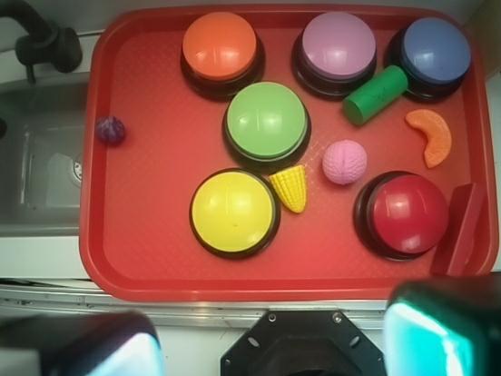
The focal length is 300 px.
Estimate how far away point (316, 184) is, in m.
0.297
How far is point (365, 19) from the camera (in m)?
0.302
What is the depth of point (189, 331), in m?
0.287
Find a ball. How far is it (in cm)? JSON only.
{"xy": [109, 129], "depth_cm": 27.6}
